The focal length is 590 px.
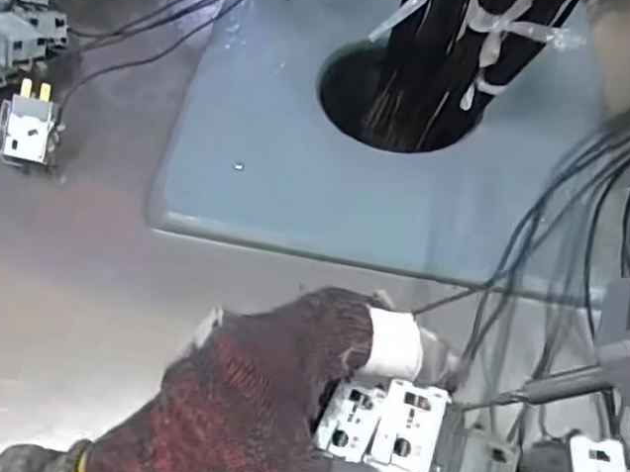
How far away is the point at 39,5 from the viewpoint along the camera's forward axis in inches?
19.07

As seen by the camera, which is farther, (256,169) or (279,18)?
(279,18)

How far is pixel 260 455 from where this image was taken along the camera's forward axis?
21.6 centimetres

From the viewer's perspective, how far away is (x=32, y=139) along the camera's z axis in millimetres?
397

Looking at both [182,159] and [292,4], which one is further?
[292,4]

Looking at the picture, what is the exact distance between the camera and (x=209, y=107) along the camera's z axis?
45.2cm

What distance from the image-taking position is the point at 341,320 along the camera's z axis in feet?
0.728

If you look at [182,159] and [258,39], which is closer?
[182,159]

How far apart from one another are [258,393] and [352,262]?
18.3 centimetres

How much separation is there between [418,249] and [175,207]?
0.166 metres

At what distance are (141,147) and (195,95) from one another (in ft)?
0.221

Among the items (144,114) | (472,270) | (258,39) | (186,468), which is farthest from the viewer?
(258,39)

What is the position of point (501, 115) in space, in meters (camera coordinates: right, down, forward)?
(0.145, -0.095, 0.485)

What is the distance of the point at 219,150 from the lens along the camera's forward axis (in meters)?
0.428

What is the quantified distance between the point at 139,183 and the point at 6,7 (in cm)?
20.1

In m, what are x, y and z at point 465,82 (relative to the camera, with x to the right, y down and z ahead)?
(0.106, -0.110, 0.436)

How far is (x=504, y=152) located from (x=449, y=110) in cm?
5.2

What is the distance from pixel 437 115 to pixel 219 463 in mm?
320

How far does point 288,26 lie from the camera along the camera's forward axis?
1.705 ft

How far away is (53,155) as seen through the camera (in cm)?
41.4

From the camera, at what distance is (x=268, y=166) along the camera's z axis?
0.429 metres

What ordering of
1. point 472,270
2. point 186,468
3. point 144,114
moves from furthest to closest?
point 144,114 > point 472,270 > point 186,468

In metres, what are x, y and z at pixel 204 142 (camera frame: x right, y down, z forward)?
(-0.082, -0.069, 0.431)
